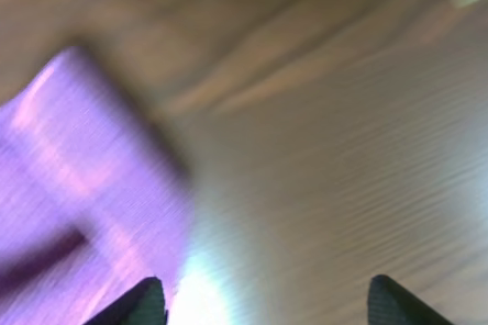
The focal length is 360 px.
For alignment with the purple cloth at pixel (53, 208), is a left correction of the hand required?
Answer:
yep
Does the TCP fall short of the purple cloth after 4 cm along its heading?
Answer:
yep
